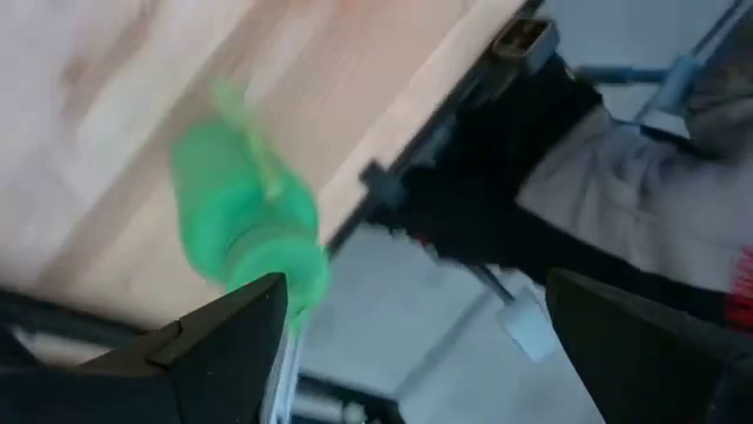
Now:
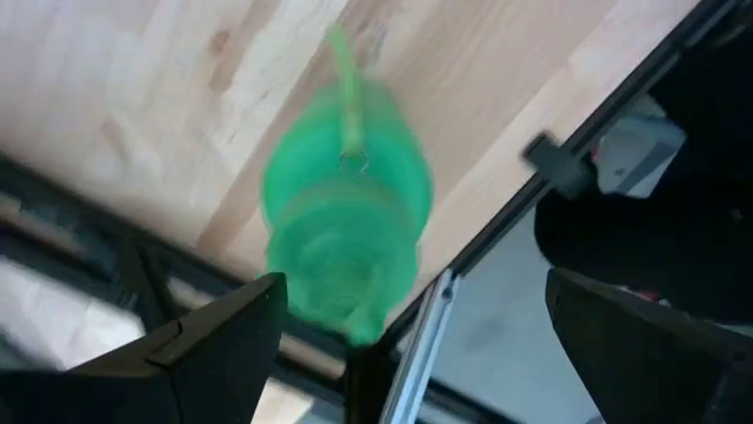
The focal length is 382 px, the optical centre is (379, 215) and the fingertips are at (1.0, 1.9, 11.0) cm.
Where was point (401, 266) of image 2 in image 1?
[320, 276]
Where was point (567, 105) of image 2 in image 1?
[388, 139]
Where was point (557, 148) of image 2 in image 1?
[384, 173]
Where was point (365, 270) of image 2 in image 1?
[302, 280]
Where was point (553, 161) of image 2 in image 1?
[381, 182]
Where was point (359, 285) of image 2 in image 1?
[300, 290]
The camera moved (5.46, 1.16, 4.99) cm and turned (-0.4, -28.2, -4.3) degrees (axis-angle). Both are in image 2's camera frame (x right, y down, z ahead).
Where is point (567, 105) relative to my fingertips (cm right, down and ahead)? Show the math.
In image 1: (388, 139)
Lens distortion: small
Without the rotation = (388, 139) rotated by (0.4, 28.2, 4.3) degrees = (603, 133)
Disparity in x = 603 - 567 = 36 px
Pixels from centre = 603 - 379 = 224 px
Depth = (focal length * move right - pixels from centre * move ahead) / disparity = (382 * 5.46 - 224 * 4.99) / 36 = (2085.72 - 1117.76) / 36 = 967.96 / 36 = 26.9 cm
Right of the camera: about 13.4 cm
Down from the camera: about -7.8 cm
From the fingertips = (right, down, depth) - fingertips = (13.4, -7.8, 26.9) - (1.0, 1.9, 11.0) = (12.4, -9.7, 15.9) cm
Would closing now pinch that exact spot? no
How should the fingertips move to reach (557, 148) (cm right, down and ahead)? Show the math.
In image 1: (384, 173)
Lens distortion: small
Without the rotation = (384, 173) rotated by (0.4, 28.2, 4.3) degrees = (594, 172)
Disparity in x = 594 - 557 = 37 px
Pixels from centre = 594 - 379 = 215 px
Depth = (focal length * move right - pixels from centre * move ahead) / disparity = (382 * 5.46 - 215 * 4.99) / 37 = (2085.72 - 1072.85) / 37 = 1012.87 / 37 = 27.4 cm
Right of the camera = (x - centre x) * depth / focal length = (557 - 379) * 27.4 / 382 = 12.8 cm
Down from the camera = (y - centre y) * depth / focal length = (148 - 215) * 27.4 / 382 = -4.8 cm
From the fingertips = (right, down, depth) - fingertips = (12.8, -4.8, 27.4) - (1.0, 1.9, 11.0) = (11.8, -6.7, 16.4) cm
Would closing now pinch that exact spot? no
